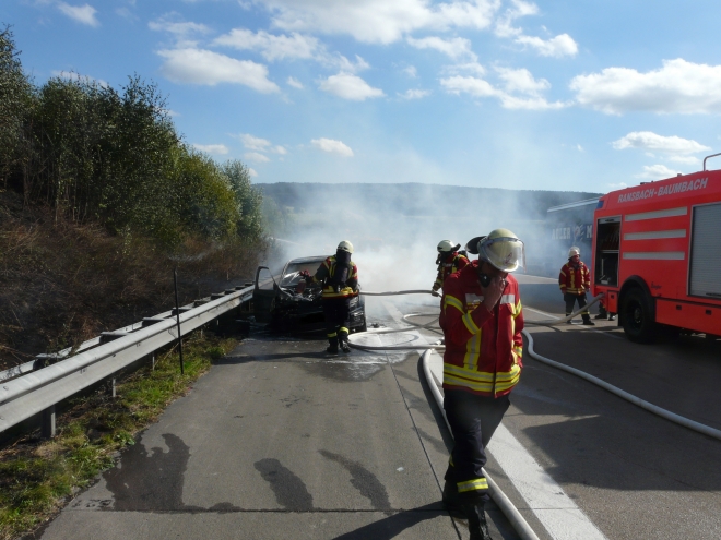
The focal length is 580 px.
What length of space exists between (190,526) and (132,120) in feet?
48.9

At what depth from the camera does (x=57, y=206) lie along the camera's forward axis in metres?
12.9

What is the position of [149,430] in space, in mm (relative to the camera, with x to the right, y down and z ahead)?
(-1752, 1331, 4789)

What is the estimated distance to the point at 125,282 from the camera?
9.52 m

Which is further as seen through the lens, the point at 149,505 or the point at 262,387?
the point at 262,387

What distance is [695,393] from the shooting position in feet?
20.4

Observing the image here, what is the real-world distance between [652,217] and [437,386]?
520 centimetres

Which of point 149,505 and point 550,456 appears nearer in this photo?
point 149,505

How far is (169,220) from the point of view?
17562 mm

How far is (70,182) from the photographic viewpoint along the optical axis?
14.1 m

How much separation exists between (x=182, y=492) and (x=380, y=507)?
1.24m

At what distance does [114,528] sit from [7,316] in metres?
4.53

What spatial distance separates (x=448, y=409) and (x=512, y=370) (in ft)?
1.39

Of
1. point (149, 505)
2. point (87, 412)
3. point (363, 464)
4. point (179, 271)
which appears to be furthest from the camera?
point (179, 271)

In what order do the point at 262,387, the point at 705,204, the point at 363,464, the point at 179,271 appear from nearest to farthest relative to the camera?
the point at 363,464 → the point at 262,387 → the point at 705,204 → the point at 179,271

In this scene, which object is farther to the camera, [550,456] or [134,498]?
[550,456]

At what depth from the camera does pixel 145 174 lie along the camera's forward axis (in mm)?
16172

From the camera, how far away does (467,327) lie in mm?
3082

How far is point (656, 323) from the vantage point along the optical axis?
8852 mm

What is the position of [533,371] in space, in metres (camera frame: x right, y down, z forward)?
(2.15, 1.26, 7.18)

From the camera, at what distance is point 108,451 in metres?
4.27

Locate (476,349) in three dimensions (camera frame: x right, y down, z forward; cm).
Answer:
(64, 44, 317)

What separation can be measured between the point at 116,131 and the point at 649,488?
15.2 metres
